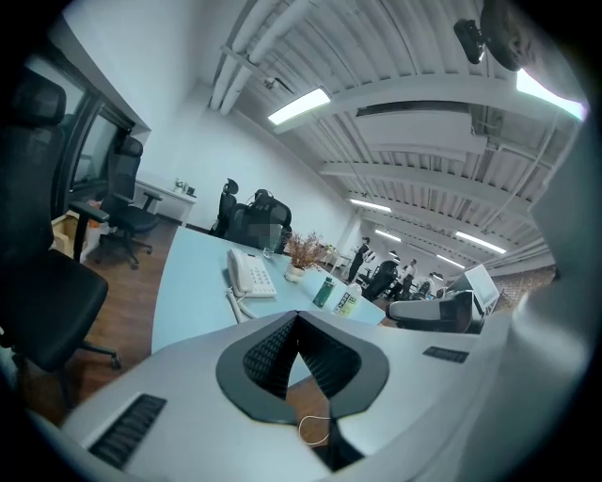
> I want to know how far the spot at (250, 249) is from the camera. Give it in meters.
0.909 m
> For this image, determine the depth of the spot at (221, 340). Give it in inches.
2.4 in
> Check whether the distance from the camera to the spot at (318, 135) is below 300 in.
yep
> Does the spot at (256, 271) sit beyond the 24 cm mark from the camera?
yep
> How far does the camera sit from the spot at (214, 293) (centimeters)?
37.0 cm
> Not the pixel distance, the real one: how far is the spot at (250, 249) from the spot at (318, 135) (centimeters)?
311.2 cm
